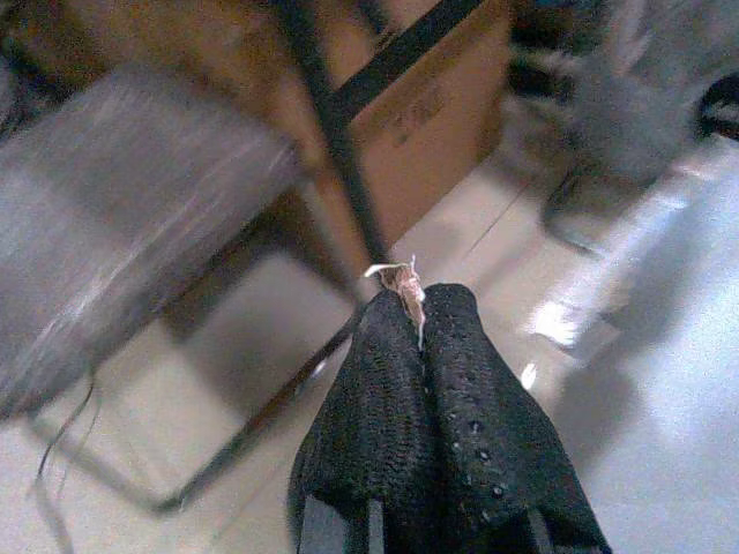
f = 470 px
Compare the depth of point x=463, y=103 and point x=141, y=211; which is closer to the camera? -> Should be point x=141, y=211.
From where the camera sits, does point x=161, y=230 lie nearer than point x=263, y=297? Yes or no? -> Yes.
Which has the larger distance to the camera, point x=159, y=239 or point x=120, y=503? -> Point x=120, y=503 is the farther one.
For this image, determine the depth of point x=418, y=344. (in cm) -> Approximately 7.4 cm.
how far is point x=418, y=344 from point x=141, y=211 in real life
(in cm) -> It's about 55.1 cm.
